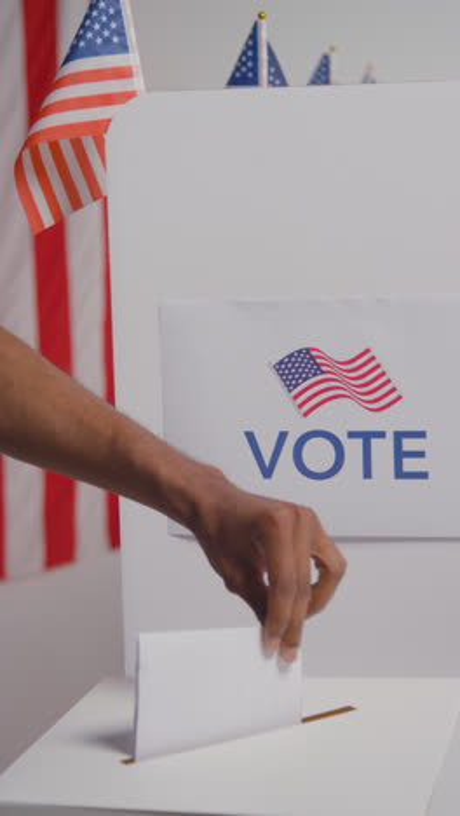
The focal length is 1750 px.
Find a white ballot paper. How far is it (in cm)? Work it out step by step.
Pixel: (209, 689)
Endpoints: (136, 700), (300, 679)
Apparent size = √((300 - 136)² + (700 - 679)²) = 165 px
True size ≈ 13.0 cm
Distance = focal length × true size / apparent size = 1750 × 13.0 / 165 = 137.9 cm
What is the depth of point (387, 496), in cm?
161.6
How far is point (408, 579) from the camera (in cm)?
164.5
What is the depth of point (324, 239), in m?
1.622
